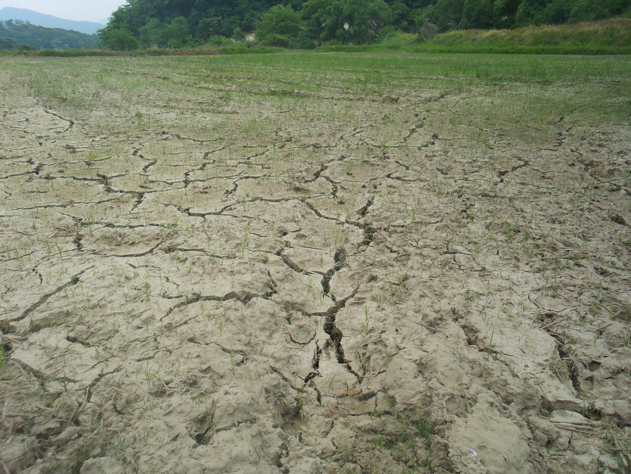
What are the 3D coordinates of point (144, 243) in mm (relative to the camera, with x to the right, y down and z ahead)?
(-1137, 44, 2342)

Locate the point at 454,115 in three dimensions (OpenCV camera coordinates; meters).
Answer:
(2.07, -1.81, 5.25)

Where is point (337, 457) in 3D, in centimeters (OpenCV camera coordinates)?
(8, 76, 121)

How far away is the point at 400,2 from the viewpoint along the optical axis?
38.8 m

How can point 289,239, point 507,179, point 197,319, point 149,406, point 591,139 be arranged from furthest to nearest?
point 591,139, point 507,179, point 289,239, point 197,319, point 149,406

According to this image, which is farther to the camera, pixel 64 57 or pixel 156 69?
pixel 64 57

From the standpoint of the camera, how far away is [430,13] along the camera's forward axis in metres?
33.8

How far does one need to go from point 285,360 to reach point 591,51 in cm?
1794

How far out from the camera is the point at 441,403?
1.33 meters

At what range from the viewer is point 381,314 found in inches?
71.9

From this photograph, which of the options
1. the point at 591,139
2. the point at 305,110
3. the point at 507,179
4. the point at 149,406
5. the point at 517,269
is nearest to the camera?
the point at 149,406

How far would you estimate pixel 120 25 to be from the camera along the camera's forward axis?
155 feet

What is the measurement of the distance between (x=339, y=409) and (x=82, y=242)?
6.50ft

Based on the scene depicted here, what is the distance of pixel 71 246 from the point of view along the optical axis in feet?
7.41

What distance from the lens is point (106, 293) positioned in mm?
1871

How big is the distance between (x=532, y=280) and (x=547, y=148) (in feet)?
8.43

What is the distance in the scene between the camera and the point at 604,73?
765 centimetres

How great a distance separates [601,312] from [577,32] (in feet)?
65.7

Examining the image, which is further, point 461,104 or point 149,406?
point 461,104

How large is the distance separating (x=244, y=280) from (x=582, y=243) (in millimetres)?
2161

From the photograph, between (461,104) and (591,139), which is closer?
(591,139)

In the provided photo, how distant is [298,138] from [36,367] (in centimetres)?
361

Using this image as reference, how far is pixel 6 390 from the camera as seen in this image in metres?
1.31
